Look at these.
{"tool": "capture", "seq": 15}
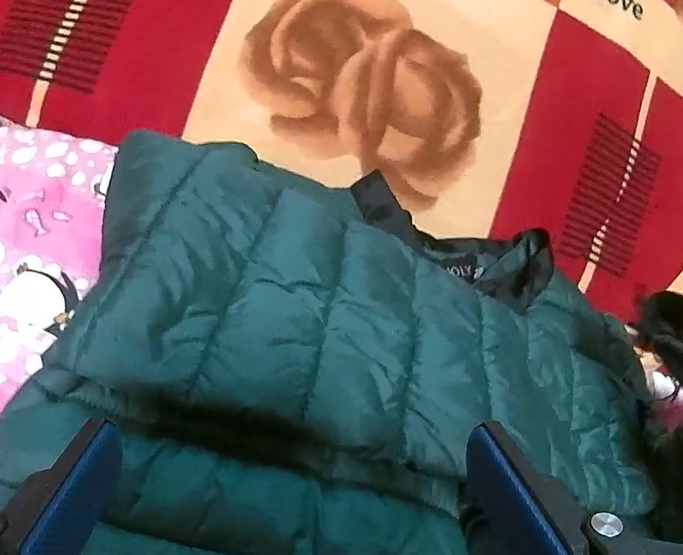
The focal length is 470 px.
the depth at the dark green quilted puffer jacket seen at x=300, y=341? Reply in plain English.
I'd say 20.8 cm.
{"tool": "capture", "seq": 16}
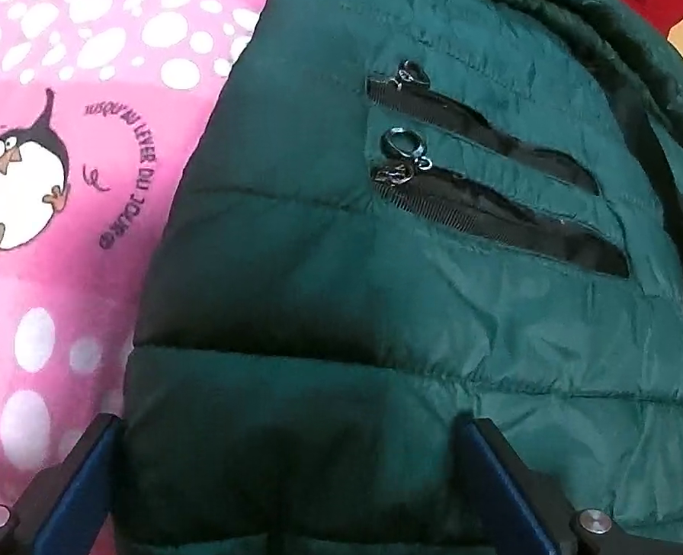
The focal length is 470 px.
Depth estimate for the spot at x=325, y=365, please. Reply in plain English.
Roughly 10.5 cm from the viewpoint.
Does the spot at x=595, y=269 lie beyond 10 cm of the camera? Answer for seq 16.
Yes.
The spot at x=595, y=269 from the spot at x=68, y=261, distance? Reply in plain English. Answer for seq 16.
Just about 16.7 cm.
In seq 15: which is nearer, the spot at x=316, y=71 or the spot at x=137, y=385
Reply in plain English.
The spot at x=137, y=385 sits closer.
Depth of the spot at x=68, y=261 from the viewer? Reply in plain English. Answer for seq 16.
Estimated at 11.2 cm.
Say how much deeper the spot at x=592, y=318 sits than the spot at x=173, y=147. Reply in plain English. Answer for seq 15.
Approximately 12.7 cm.
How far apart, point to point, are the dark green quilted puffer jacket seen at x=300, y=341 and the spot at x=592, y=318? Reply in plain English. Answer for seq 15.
I'd say 30.2 cm.
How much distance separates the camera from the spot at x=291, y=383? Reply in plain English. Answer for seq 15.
Looks like 19.1 cm.
